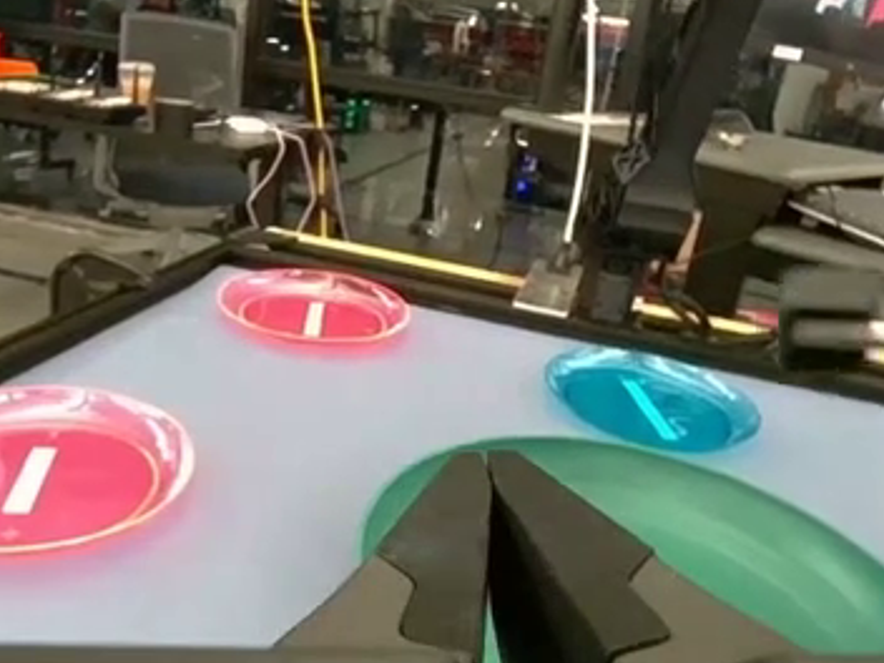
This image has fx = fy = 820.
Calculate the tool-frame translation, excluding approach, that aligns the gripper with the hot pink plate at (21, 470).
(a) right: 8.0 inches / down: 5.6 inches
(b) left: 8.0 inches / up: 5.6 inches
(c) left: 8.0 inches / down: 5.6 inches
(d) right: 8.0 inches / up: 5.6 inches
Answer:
c
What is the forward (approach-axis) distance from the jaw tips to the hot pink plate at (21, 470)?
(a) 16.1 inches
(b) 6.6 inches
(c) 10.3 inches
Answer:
c
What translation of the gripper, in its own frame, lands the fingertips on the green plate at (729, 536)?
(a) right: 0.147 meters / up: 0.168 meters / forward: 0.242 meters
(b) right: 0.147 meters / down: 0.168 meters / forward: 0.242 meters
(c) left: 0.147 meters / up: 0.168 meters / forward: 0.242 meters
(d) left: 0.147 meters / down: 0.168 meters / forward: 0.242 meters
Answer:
b
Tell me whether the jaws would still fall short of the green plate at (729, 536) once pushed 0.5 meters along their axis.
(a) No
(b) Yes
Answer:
a
